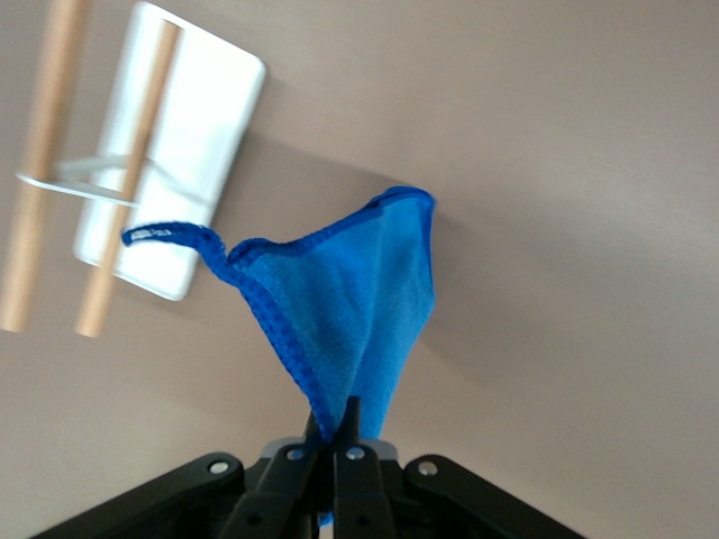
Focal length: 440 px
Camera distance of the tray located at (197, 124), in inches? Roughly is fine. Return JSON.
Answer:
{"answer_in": 15}
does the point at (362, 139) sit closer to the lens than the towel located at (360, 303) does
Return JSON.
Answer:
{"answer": false}
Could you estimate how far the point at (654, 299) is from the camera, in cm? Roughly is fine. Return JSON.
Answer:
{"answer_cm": 41}
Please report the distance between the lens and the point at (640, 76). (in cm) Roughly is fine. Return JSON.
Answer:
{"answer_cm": 35}
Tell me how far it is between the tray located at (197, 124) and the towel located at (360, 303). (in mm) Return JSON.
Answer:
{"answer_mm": 271}
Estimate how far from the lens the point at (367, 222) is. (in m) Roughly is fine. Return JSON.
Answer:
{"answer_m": 0.22}
